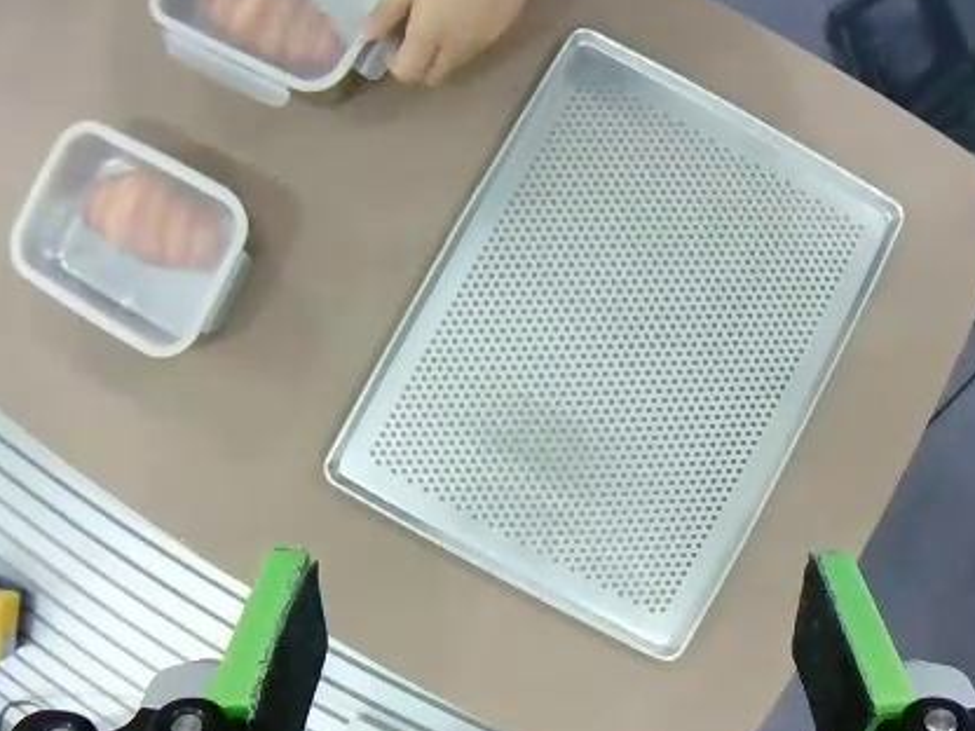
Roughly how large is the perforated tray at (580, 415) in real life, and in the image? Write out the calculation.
Actual size ≈ 41.0 cm
Edges: (494, 574), (746, 113)
Size in pixels = √((746 − 494)² + (574 − 113)²) = 525 px
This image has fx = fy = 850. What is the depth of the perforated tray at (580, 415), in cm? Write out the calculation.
Distance = focal length × actual size ÷ size in pixels = 850 × 41.0 ÷ 525 = 66.4 cm
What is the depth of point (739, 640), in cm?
62.9
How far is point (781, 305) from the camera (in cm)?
64.6
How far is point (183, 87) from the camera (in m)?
0.65
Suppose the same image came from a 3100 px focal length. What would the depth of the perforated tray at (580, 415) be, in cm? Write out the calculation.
Distance = focal length × actual size ÷ size in pixels = 3100 × 41.0 ÷ 525 = 242.1 cm
